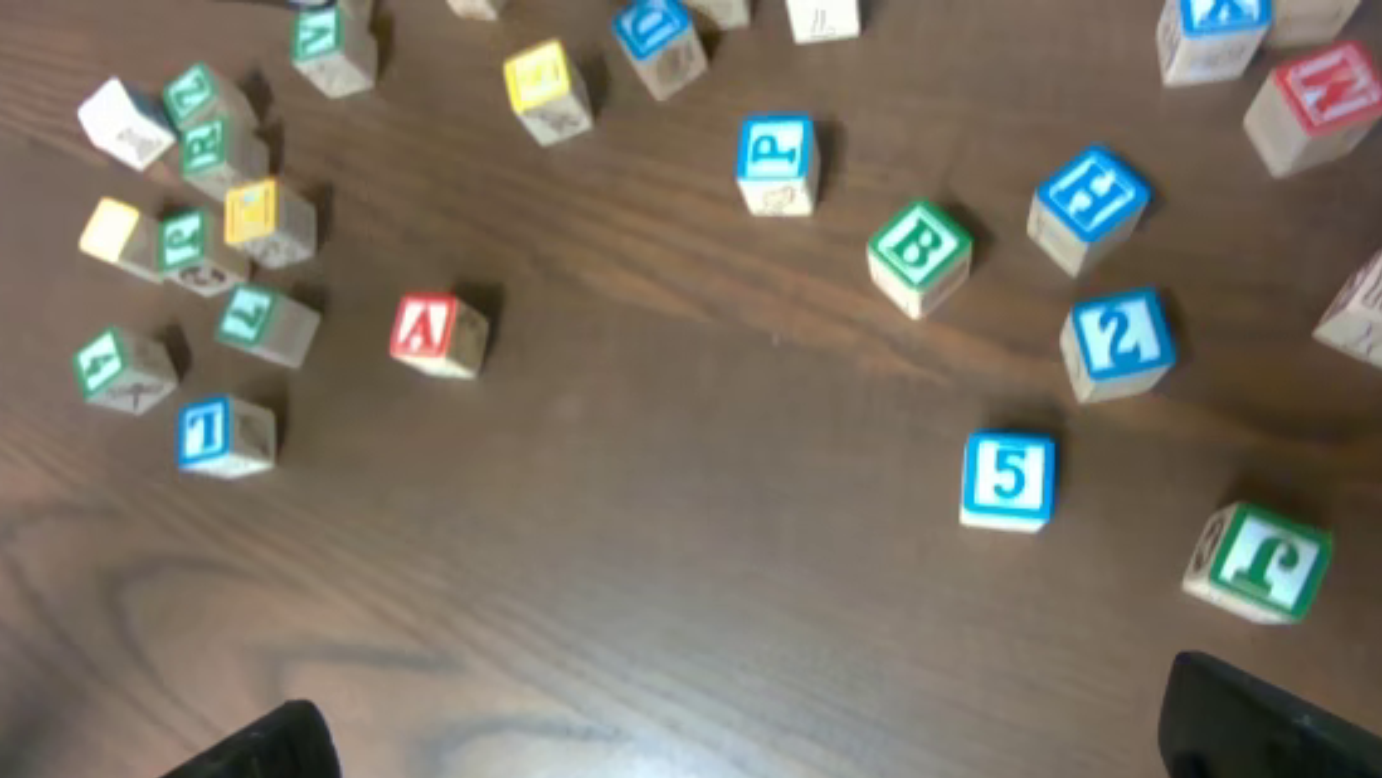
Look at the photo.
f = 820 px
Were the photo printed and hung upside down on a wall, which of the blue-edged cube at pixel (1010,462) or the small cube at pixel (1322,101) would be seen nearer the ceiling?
the blue-edged cube
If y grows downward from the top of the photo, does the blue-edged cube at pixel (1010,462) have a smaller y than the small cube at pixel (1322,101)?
no
